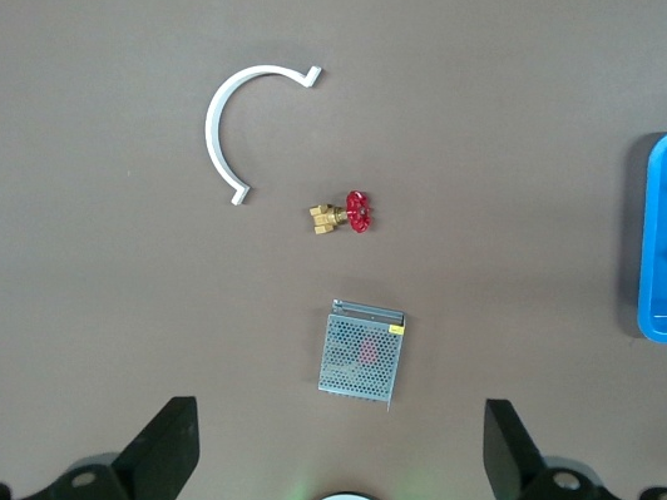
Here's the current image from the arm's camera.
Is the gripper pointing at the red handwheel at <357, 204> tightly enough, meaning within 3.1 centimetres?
No.
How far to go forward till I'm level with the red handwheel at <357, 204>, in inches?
Approx. 16.9 inches.
